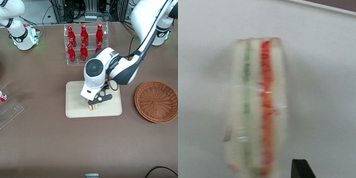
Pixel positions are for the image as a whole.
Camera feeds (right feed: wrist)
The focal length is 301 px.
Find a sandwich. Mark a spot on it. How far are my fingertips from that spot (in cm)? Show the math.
Where the fingertips would meet: pixel (205, 162), depth ~ 16.3 cm
Sandwich: pixel (256, 109), depth ~ 28.7 cm
Forward = object depth - fingertip depth = 28.7 - 16.3 = 12.4 cm
Right of the fingertips ~ 4.0 cm
Down from the fingertips ~ -1.2 cm
Total distance = sqrt(forward**2 + right**2 + down**2) = sqrt(12.4**2 + 4.0**2 + (-1.2)**2) = 13.1 cm
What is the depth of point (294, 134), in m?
0.351
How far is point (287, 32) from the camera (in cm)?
32.5
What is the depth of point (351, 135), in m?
0.348
